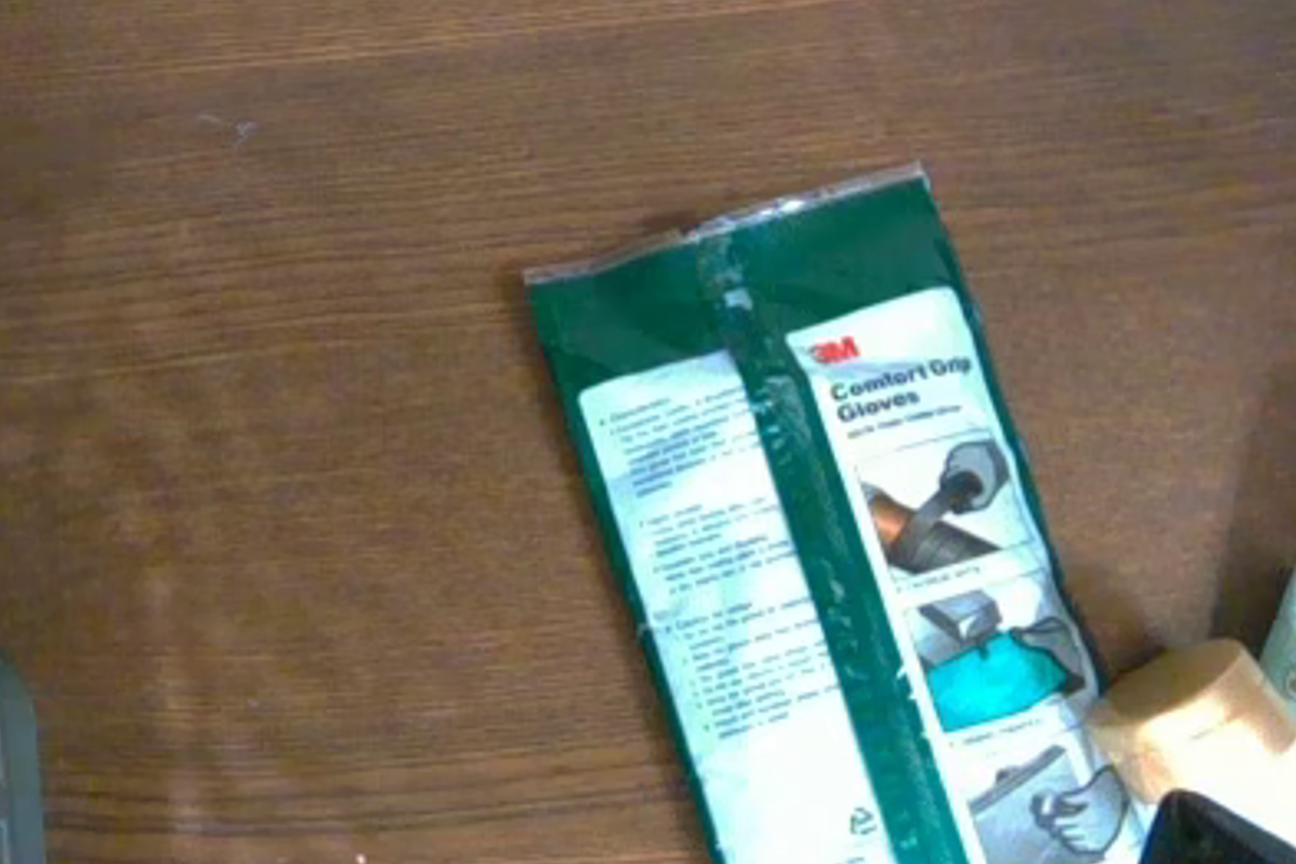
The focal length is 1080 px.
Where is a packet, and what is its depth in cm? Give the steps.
Location: (806, 469)
Edge pixels: (678, 731), (1071, 607)
Apparent span = √((1071 − 678)² + (731 − 607)²) = 412 px
Physical span ≈ 12.8 cm
Depth = focal length × physical span / apparent span = 1080 × 12.8 / 412 = 33.6 cm
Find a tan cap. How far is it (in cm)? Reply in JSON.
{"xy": [1192, 717], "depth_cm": 29.4}
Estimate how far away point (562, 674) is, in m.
0.350
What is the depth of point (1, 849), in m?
0.089
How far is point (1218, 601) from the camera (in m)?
0.338
